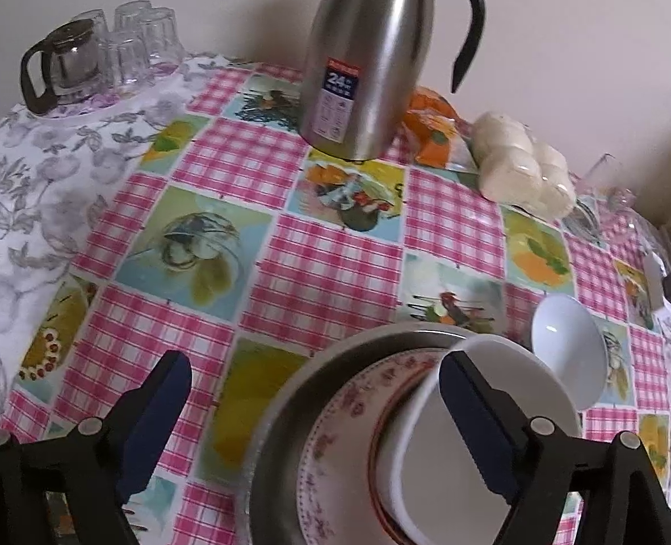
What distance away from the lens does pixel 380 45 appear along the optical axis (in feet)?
0.91

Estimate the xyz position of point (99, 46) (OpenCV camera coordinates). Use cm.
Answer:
(-30.9, -29.9, 30.8)

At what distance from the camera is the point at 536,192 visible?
0.38m

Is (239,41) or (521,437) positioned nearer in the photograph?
(521,437)

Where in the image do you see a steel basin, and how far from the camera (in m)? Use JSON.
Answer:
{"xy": [280, 439], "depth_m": 0.180}

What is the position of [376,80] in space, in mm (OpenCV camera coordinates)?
(43, -188, 306)

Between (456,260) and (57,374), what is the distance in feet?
1.27

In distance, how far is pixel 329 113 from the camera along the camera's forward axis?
1.136 ft

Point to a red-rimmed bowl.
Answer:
(385,456)

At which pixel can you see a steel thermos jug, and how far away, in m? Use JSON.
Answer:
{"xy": [372, 41], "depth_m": 0.274}

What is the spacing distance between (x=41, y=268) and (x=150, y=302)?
0.13 m

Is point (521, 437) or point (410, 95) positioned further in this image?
point (410, 95)

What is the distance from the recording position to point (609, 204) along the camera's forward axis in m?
0.37

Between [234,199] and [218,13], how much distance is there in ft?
1.20

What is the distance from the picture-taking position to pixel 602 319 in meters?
0.36

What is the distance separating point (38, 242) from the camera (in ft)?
0.83

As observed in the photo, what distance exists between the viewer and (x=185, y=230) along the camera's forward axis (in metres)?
0.30

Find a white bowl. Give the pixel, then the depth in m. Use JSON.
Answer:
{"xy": [502, 370], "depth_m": 0.163}

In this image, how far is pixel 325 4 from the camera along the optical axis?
0.870ft

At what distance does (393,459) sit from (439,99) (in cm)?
46.3

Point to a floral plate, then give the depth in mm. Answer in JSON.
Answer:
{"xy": [332, 524], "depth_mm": 172}

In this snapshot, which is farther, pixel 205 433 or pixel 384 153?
pixel 384 153
